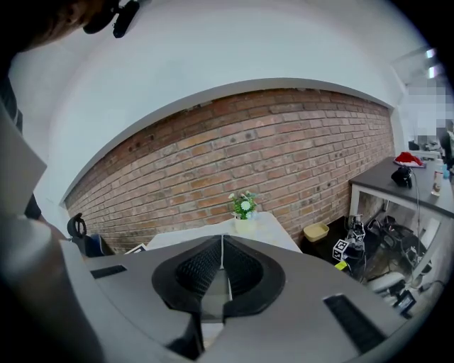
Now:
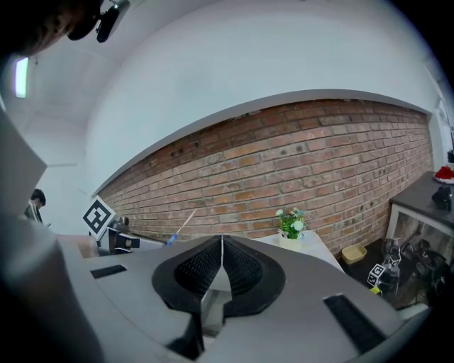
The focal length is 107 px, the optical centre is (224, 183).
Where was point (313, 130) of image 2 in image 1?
[263, 118]
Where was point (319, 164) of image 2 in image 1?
[269, 150]
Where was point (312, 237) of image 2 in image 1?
[268, 217]
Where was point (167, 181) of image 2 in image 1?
[127, 177]
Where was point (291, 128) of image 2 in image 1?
[240, 117]
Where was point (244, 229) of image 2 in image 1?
[203, 216]
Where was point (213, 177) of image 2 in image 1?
[169, 168]
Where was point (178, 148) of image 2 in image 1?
[135, 142]
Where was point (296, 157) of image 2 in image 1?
[245, 143]
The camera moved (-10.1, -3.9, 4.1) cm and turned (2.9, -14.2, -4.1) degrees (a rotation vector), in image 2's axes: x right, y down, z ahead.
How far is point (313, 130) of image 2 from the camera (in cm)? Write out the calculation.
Match in image 1: (263, 118)
Lens distortion: too large to triangulate
Estimated depth: about 42.5 cm
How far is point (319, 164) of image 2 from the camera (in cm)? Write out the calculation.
Match in image 1: (269, 150)
Lens distortion: too large to triangulate
Estimated depth: about 43.9 cm
